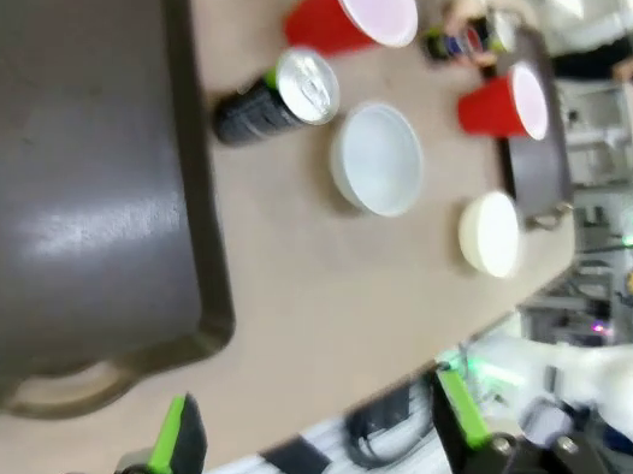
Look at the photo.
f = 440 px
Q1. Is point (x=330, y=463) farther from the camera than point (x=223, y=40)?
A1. Yes.

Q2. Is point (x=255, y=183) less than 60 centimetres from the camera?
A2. Yes.

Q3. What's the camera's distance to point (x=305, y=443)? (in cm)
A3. Depth: 59.3 centimetres.

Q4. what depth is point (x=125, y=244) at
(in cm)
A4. About 31.7 centimetres from the camera.

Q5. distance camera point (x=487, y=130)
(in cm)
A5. 56.3 centimetres from the camera.

